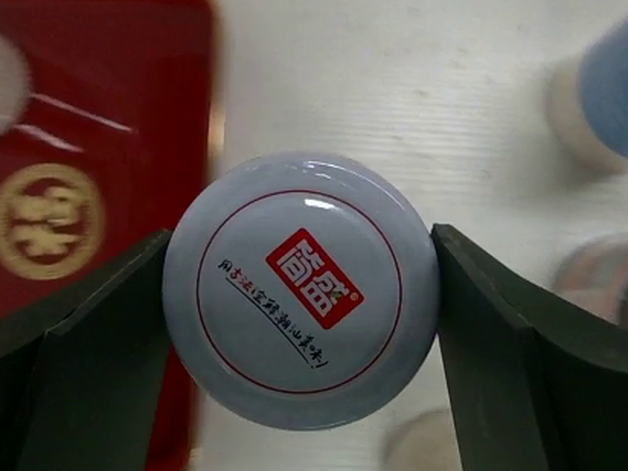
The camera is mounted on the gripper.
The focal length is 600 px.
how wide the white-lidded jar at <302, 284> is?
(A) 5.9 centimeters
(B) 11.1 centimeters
A
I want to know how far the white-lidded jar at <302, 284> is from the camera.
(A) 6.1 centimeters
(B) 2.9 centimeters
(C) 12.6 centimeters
C
